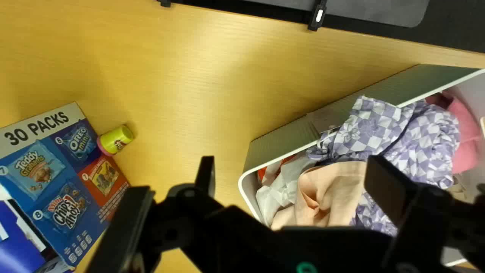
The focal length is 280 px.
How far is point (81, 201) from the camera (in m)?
0.51
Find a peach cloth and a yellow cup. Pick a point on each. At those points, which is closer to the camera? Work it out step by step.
Peach cloth: pixel (337, 189), depth: about 37.1 cm
Yellow cup: pixel (116, 140), depth: about 56.3 cm
Comparison: 37.1 < 56.3
Answer: peach cloth
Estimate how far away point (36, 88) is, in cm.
58.0
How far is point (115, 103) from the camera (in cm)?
57.5
